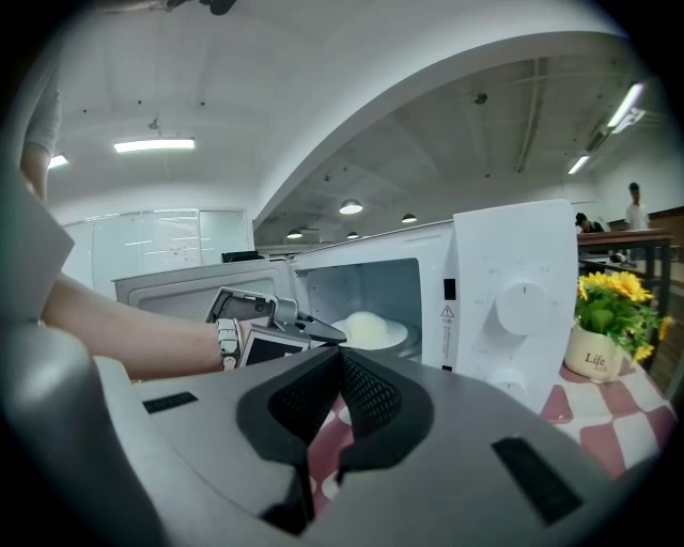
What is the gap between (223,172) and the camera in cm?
246.3

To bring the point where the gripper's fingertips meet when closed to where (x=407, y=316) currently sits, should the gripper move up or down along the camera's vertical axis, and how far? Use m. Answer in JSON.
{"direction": "down", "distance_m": 0.078}

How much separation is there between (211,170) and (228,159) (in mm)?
408

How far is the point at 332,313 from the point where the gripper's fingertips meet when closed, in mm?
364

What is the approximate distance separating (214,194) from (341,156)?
2.634 m

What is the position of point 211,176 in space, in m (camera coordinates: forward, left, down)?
(2.328, 2.562, -1.862)

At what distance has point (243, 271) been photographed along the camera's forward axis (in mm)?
290

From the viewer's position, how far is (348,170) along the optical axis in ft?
10.968

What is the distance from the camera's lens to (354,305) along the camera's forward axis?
20.82 inches

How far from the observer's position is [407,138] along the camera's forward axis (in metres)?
2.355

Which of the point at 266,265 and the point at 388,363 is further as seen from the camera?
the point at 266,265

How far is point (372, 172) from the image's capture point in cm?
348.3

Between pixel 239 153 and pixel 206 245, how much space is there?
76.56 inches

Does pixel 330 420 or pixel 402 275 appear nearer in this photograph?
pixel 330 420

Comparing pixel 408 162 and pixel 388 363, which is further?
pixel 408 162

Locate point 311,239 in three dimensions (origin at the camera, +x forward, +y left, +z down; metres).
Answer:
(6.020, 1.208, -1.254)

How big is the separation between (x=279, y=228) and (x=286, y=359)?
18.385 ft

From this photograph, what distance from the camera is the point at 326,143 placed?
130.9cm

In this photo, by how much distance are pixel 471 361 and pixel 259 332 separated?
17.9cm

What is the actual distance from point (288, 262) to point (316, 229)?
5.891m

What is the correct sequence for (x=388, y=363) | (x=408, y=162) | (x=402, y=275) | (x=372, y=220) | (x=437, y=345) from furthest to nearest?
(x=372, y=220)
(x=408, y=162)
(x=402, y=275)
(x=437, y=345)
(x=388, y=363)

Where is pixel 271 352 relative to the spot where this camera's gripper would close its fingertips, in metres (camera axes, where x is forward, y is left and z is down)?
(0.006, 0.049, 0.009)

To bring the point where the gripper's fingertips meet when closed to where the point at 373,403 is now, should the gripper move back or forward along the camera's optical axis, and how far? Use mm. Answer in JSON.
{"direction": "back", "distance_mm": 37}

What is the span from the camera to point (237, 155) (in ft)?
8.124

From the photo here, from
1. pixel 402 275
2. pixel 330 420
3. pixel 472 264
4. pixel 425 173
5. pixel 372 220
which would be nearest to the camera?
pixel 472 264

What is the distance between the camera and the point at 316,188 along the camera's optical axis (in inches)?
152.72

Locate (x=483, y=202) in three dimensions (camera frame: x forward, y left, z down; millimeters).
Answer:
(3430, -3910, -1956)
